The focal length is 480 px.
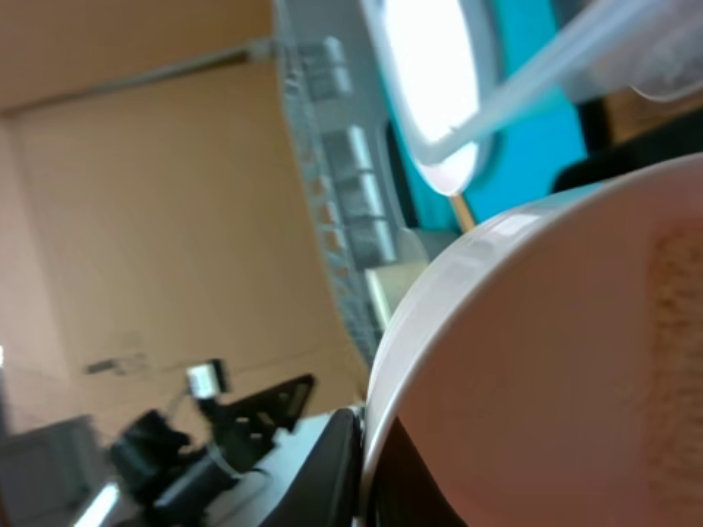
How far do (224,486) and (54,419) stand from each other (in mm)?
628

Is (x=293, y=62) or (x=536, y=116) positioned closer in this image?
(x=536, y=116)

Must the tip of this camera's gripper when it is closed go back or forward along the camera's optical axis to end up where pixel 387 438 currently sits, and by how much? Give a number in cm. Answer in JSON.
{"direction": "back", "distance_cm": 1.8}

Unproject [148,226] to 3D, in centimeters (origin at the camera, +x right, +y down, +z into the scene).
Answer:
(-40.7, -7.5, 96.4)

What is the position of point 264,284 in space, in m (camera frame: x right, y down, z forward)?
(-0.185, 0.045, 1.022)

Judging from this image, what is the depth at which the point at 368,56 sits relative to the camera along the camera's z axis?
50.3cm

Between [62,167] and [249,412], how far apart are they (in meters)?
0.694

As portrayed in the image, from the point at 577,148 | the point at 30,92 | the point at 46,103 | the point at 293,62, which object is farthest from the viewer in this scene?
the point at 46,103

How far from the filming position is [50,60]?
75.2 cm

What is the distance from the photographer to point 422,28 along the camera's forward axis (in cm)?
37.9

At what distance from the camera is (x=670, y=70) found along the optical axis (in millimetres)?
166

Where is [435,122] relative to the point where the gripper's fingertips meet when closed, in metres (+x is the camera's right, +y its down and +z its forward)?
(0.069, -0.154, 0.306)

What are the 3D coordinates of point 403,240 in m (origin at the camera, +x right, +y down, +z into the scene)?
(0.052, -0.022, 0.469)

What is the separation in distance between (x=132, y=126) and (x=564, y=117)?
35.87 inches

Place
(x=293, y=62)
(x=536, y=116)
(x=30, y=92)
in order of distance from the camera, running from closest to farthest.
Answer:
(x=536, y=116)
(x=293, y=62)
(x=30, y=92)

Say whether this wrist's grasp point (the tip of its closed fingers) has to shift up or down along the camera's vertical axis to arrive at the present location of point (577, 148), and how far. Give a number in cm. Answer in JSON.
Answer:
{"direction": "up", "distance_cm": 9.4}

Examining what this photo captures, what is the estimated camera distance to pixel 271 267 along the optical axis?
1.024 metres

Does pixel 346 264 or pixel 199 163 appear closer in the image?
pixel 346 264

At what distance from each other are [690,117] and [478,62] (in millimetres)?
146

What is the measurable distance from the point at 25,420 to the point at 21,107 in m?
0.600

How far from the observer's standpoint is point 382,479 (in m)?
0.066

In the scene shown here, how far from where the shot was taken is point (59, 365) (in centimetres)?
94.3

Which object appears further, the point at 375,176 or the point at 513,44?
the point at 375,176

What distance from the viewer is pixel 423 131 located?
429 mm

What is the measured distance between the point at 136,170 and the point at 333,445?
3.275ft

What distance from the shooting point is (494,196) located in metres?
0.347

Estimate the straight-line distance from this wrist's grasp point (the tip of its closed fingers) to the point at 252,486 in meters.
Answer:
0.485
